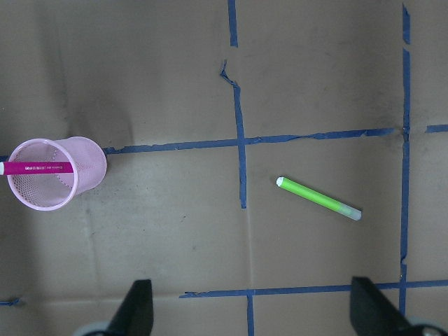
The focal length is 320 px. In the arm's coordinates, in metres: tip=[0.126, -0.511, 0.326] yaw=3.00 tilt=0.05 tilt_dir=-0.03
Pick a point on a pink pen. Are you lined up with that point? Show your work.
Pink pen: at (8, 168)
Going straight down, the gripper lands at: (245, 184)
Error right in the image ≈ -0.281 m
Error up in the image ≈ 0.042 m
Image right, in the arm's axes = (cos(yaw), sin(yaw)) = (cos(3.00), sin(3.00)) = (-0.990, 0.141)
Image up, in the arm's axes = (-sin(yaw), cos(yaw)) = (-0.141, -0.990)
Move = error right × image right + error up × image up = -0.281 × (-0.990, 0.141) + 0.042 × (-0.141, -0.990) = (0.272, -0.081) m
Goal = tip + move = (0.126, -0.511) + (0.272, -0.081) = (0.398, -0.592) m
Distance to move = √(0.272² + (-0.081)²) = 0.284 m
Lined up (within 0.02 m)? 0.284 ≥ 0.02, so no
